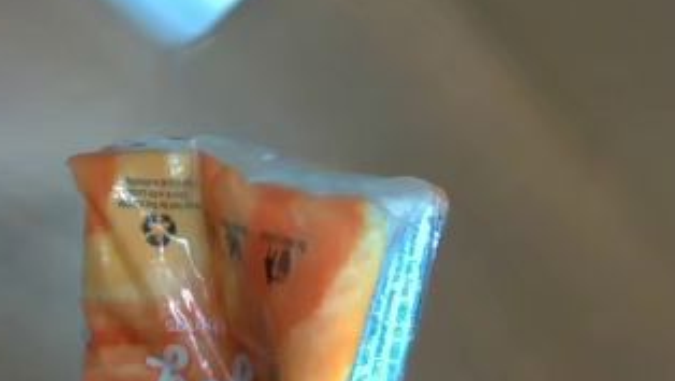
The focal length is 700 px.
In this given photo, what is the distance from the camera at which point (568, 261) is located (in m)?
0.45

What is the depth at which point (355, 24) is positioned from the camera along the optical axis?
0.39 m

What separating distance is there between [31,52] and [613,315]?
15.04 inches

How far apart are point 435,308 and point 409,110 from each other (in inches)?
4.49

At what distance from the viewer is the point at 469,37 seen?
0.43 metres

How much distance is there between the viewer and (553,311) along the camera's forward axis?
439 millimetres

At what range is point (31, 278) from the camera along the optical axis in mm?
305

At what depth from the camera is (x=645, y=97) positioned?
1.333ft

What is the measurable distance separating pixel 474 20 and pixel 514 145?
81 millimetres

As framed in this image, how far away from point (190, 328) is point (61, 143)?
238 millimetres

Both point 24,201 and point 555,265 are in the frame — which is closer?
point 24,201

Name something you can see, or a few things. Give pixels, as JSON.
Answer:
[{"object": "orange foil sachet", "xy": [243, 319]}]

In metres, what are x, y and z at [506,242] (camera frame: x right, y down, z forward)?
(0.102, 0.031, 0.427)

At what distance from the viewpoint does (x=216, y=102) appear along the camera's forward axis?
352 mm

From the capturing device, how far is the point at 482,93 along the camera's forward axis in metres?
0.43

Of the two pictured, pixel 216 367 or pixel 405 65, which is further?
pixel 405 65

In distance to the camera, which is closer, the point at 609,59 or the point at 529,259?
the point at 609,59

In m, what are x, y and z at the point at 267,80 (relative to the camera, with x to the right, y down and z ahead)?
(-0.037, -0.058, 0.367)
